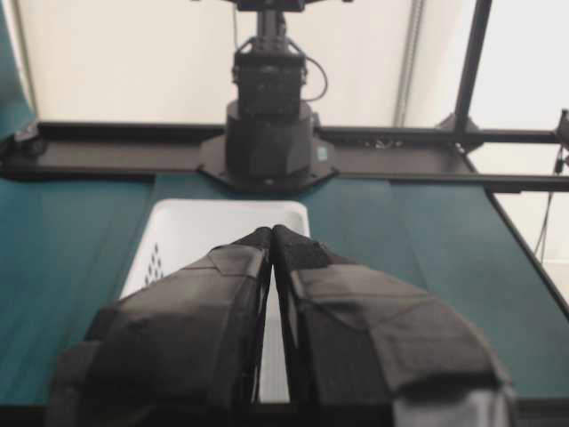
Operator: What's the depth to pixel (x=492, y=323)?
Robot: Estimated at 55.1 cm.
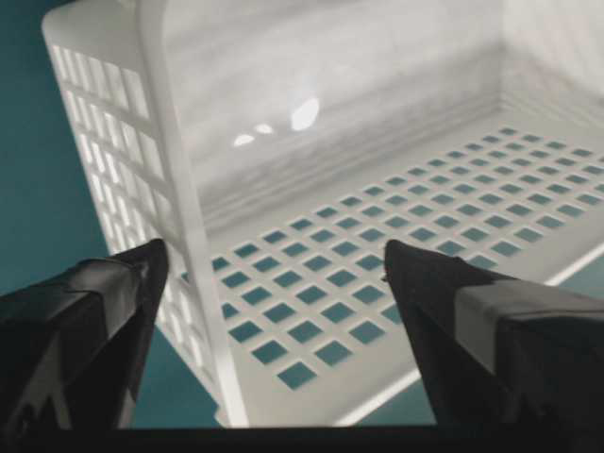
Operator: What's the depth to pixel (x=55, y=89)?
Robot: Estimated at 24.1 cm.
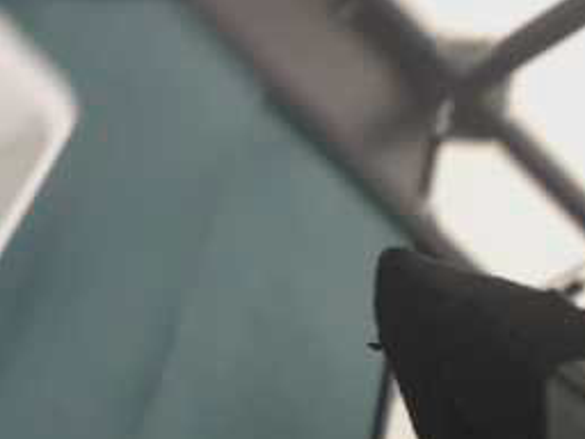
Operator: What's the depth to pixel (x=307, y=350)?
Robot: Estimated at 75.5 cm.
